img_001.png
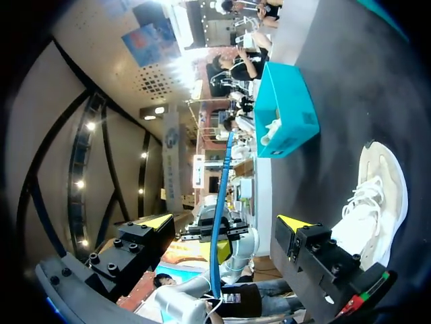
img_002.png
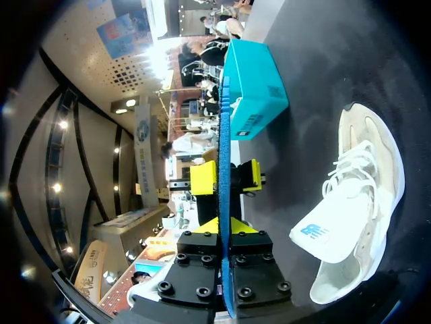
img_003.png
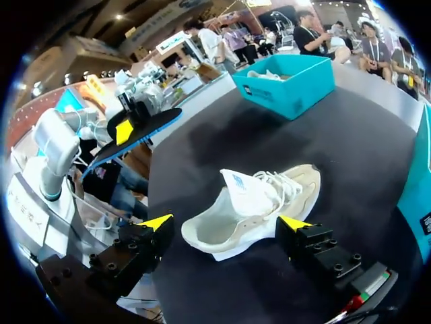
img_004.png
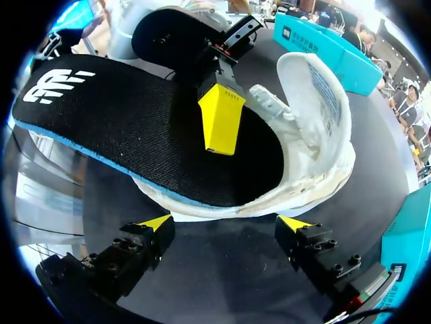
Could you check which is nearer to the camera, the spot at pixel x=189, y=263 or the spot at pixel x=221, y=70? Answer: spot at pixel x=221, y=70
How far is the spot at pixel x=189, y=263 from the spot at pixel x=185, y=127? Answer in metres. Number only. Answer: 0.2
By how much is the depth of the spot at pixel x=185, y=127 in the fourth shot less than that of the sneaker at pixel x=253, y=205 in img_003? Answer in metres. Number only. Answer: 0.1
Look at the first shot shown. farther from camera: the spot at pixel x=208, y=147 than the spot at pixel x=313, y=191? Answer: yes
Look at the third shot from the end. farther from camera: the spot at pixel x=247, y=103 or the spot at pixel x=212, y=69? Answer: spot at pixel x=212, y=69
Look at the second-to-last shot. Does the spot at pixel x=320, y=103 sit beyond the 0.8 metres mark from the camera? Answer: no
